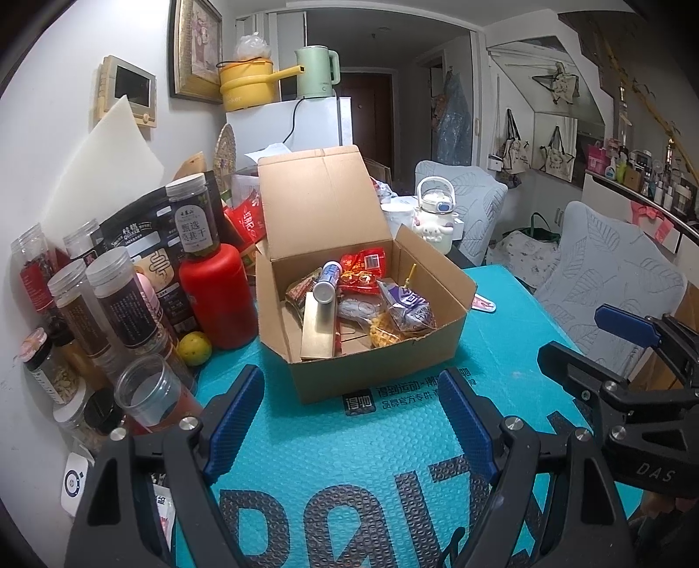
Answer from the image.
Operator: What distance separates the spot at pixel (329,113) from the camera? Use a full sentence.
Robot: Relative to the camera, the spot at pixel (329,113) sits at a depth of 0.884 meters.
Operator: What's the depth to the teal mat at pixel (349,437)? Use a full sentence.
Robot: The teal mat at pixel (349,437) is at a depth of 0.283 meters.
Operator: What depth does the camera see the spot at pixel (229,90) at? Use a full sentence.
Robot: Looking through the camera, the spot at pixel (229,90) is about 0.724 meters away.
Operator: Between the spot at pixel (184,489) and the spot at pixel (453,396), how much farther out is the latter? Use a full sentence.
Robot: The depth of the spot at pixel (453,396) exceeds that of the spot at pixel (184,489) by 0.051 meters.
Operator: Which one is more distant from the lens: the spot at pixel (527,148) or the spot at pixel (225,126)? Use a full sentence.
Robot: Checking the spot at pixel (527,148) against the spot at pixel (225,126), the farther from the camera turns out to be the spot at pixel (527,148).
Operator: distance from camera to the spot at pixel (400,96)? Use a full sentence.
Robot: The spot at pixel (400,96) is at a depth of 2.893 meters.
